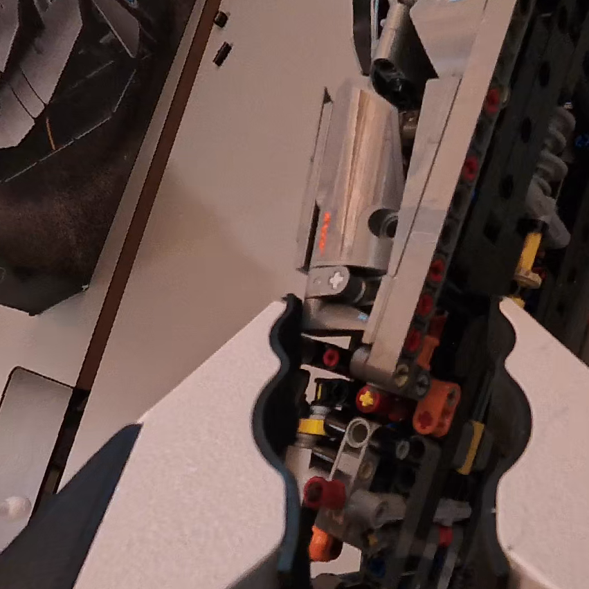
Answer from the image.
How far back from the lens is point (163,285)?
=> 39.2 cm
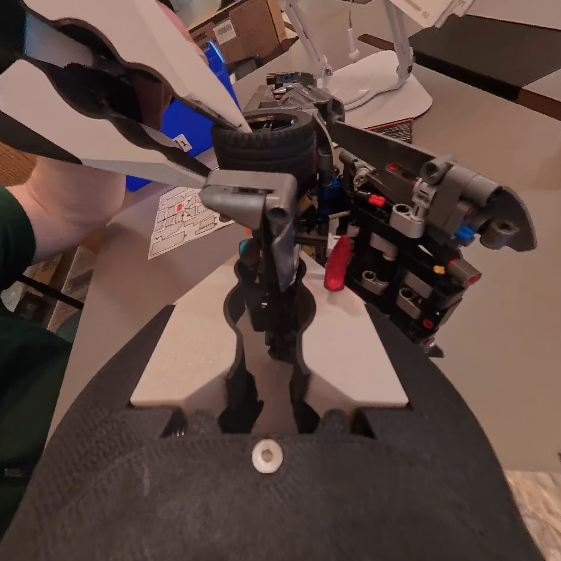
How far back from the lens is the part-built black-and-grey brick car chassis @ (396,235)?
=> 11.0 cm
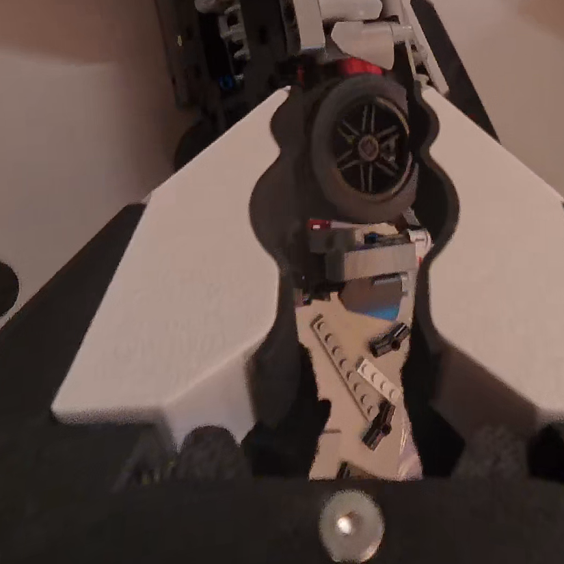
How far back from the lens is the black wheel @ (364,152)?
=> 15.0 cm
